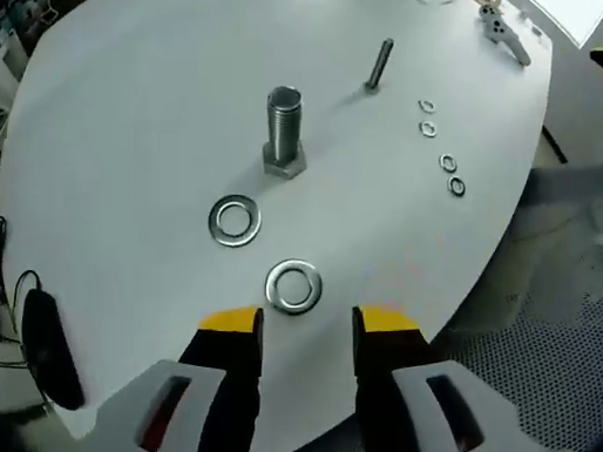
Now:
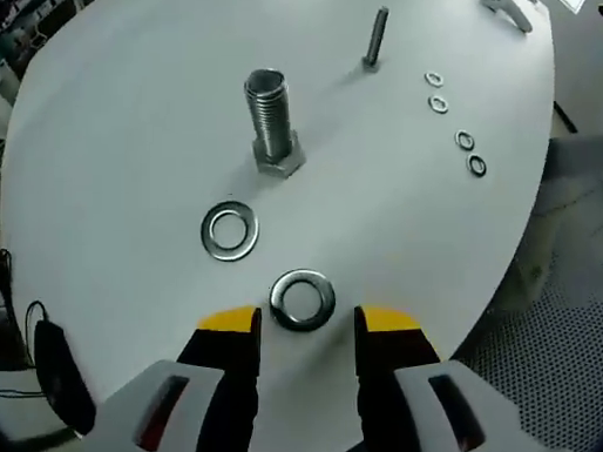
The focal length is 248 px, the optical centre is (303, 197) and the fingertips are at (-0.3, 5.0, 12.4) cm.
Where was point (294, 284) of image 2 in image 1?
[287, 272]
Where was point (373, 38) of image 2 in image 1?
[377, 65]
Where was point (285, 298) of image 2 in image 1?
[279, 284]
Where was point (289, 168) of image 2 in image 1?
[292, 172]
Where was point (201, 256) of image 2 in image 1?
[206, 241]
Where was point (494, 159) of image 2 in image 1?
[475, 182]
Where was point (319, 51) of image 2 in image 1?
[327, 70]
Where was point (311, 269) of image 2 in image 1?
[303, 260]
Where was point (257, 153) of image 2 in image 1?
[266, 155]
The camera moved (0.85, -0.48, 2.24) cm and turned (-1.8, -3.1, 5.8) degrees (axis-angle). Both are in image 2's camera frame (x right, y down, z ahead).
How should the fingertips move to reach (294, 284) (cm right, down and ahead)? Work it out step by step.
Same point in image 1: (287, 272)
Lens distortion: small
Corrected for the turn = (287, 272) rotated by (1.8, 3.1, -5.8) degrees = (308, 264)
Shift in y = 264 - 284 = -20 px
Pixels from centre = 264 - 197 = 67 px
Depth = (focal length * move down - pixels from centre * move ahead) / shift = (248 * (-0.48) - 67 * 2.24) / (-20) = (-119.04 - 150.08) / (-20) = -269.12 / (-20) = 13.5 cm
Right of the camera: about -0.5 cm
Down from the camera: about 4.9 cm
From the fingertips = (right, down, depth) - fingertips = (-0.5, 4.9, 13.5) - (-0.3, 5.0, 12.4) = (-0.2, -0.1, 1.1) cm
Between the fingers? maybe
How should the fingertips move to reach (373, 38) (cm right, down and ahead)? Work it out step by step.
Same point in image 1: (377, 65)
Lens distortion: too large to triangulate
Depth by eye: about 15.7 cm
Right of the camera: about 5.4 cm
Down from the camera: about -12.3 cm
From the fingertips = (right, down, depth) - fingertips = (5.4, -12.3, 15.7) - (-0.3, 5.0, 12.4) = (5.7, -17.3, 3.3) cm
Between the fingers? no
